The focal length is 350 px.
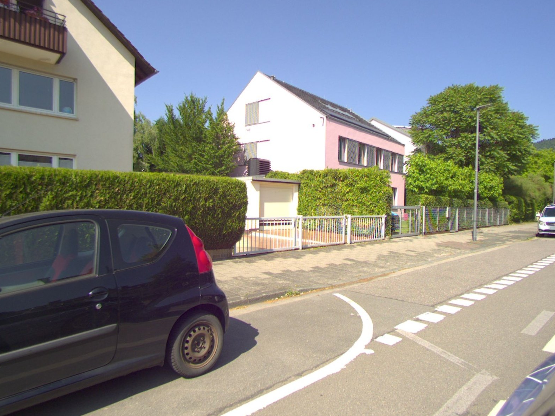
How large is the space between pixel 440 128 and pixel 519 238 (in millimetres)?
13337

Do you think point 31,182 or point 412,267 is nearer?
point 31,182

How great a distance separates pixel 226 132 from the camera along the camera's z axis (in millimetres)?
24775

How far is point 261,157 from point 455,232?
13.1m

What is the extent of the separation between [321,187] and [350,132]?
8532 mm

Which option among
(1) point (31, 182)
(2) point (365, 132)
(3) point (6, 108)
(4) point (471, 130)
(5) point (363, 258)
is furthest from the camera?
(4) point (471, 130)

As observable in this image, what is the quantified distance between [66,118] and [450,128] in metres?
27.3

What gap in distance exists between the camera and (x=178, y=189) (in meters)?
7.38

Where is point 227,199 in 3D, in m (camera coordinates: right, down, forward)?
(-1.22, -0.20, 8.33)

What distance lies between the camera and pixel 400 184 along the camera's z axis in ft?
101

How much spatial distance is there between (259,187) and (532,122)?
24592 millimetres

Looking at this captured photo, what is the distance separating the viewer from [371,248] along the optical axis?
11713 millimetres

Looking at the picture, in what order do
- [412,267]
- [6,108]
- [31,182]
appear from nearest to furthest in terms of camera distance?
1. [31,182]
2. [412,267]
3. [6,108]

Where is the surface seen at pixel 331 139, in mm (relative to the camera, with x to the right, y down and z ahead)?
(3376, -4179, 22235)

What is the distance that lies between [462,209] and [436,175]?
356 cm

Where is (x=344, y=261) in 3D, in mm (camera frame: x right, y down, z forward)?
(1757, 1368, 9382)

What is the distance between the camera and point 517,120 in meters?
27.7

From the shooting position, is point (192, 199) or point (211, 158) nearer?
point (192, 199)

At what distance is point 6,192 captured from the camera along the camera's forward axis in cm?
534

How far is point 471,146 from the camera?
91.2 ft

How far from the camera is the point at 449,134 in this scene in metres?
30.9

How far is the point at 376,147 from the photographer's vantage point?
89.3 ft

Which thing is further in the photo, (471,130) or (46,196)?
(471,130)
